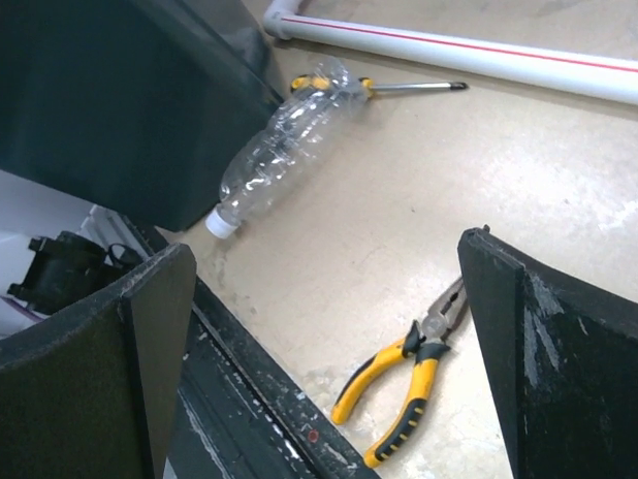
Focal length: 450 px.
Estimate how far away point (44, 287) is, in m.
0.417
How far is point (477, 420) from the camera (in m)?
0.275
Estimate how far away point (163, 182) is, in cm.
44.5
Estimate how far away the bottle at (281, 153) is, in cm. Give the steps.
True size ≈ 5.8 cm
Edge pixels: (259, 132), (301, 172)
Apparent size = sqrt((301 - 259)^2 + (172 - 132)^2) = 58 px
Depth = focal length * true size / apparent size = 450 * 5.8 / 58 = 45.0 cm
